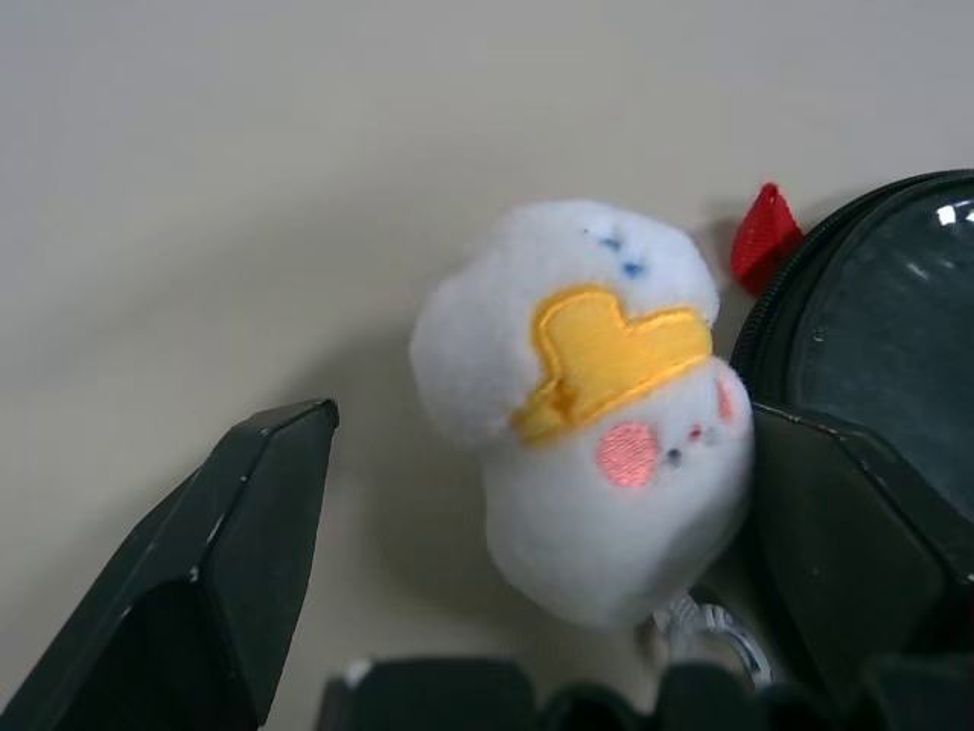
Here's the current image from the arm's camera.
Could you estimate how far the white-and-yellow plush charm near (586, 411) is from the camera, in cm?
It's 8.1 cm away.
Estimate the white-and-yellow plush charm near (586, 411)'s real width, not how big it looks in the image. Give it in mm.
I'd say 38 mm.
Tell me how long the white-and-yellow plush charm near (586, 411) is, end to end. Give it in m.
0.062 m or so.
